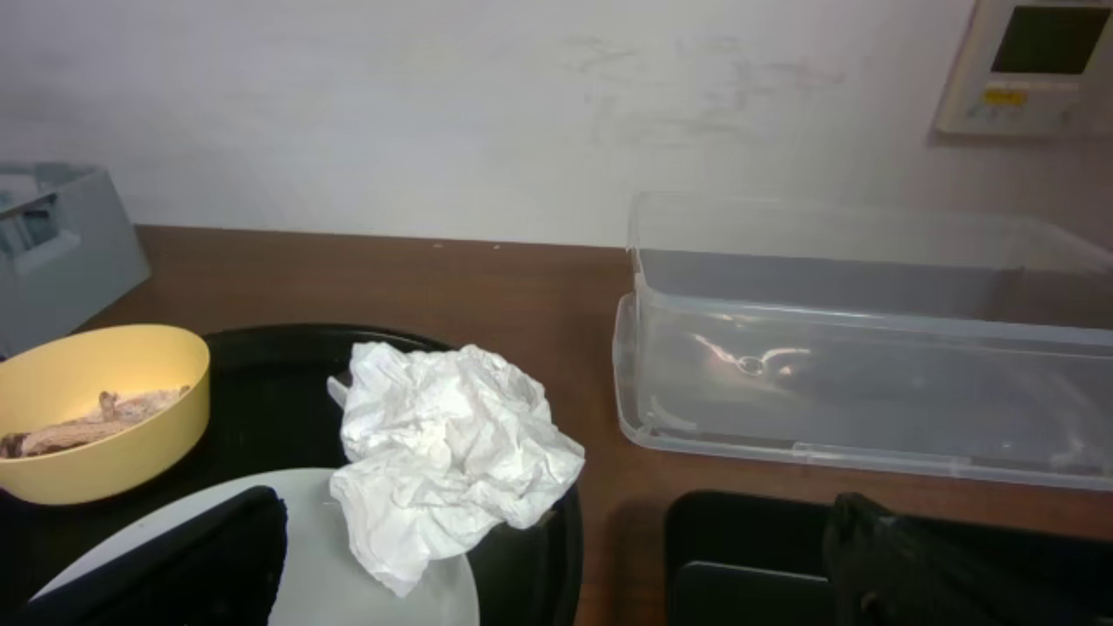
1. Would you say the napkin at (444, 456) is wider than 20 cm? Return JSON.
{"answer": false}
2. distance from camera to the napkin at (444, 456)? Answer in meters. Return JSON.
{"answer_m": 0.278}
